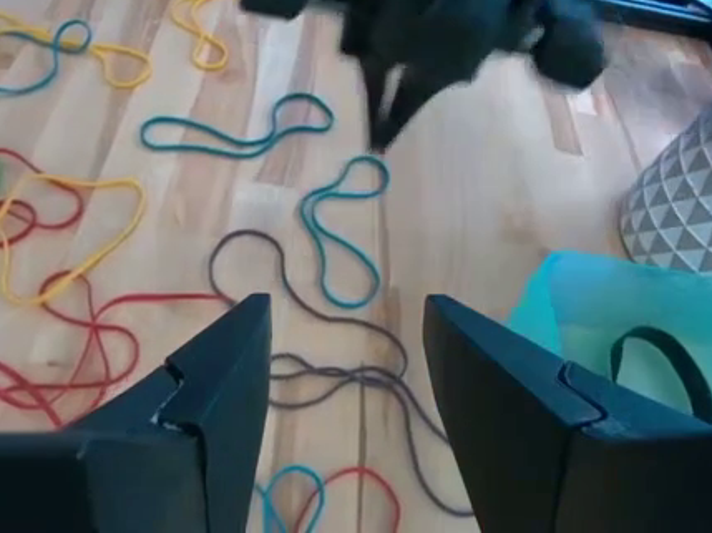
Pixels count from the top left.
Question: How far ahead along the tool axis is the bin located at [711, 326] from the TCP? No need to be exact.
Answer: 19 centimeters

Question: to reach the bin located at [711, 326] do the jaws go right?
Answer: yes

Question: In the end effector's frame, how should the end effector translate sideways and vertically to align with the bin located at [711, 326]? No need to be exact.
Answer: 24 centimeters to the right, then 11 centimeters down

